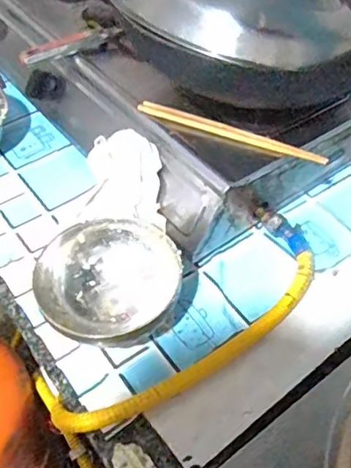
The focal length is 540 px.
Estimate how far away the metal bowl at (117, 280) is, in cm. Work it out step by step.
Edges: (32, 279), (182, 279)
Real size ≈ 16.4 cm
Apparent size = 182 − 32 = 150 px
Depth = focal length × real size ÷ apparent size = 540 × 16.4 ÷ 150 = 59.0 cm
